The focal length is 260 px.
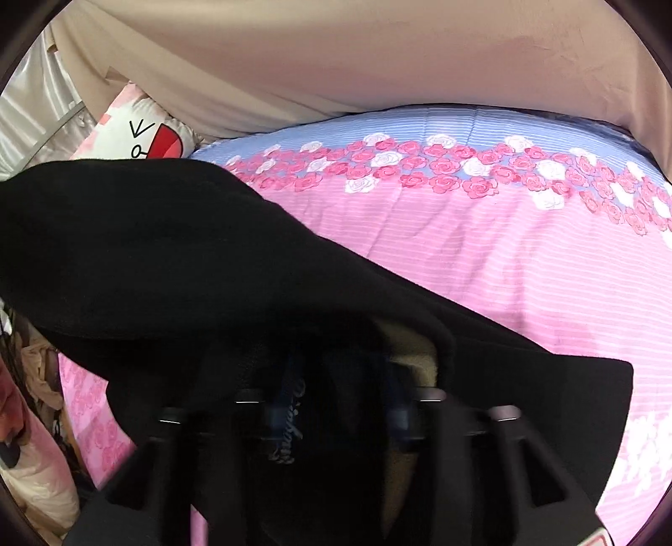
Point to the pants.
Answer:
(147, 261)

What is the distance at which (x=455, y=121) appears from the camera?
268mm

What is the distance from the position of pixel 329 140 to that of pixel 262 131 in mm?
183

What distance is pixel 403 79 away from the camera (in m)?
0.24

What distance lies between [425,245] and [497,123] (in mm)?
234

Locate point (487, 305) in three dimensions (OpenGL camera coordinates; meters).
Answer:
(0.095, -0.015, -0.145)

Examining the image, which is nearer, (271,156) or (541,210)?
(541,210)

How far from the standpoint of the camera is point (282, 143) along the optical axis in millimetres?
380

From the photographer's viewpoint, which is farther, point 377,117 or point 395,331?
point 377,117

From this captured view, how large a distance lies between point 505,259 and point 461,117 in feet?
0.77

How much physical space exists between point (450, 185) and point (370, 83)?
181mm

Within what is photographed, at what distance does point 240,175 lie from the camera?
0.36m

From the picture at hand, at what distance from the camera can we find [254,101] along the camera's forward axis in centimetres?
33.9

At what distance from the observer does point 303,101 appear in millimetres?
326

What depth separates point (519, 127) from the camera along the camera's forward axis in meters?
0.23

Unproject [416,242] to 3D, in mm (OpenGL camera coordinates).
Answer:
(59, 30, -191)

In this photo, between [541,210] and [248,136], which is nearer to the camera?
[541,210]

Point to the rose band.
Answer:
(420, 168)

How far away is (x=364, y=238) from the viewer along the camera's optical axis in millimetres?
209
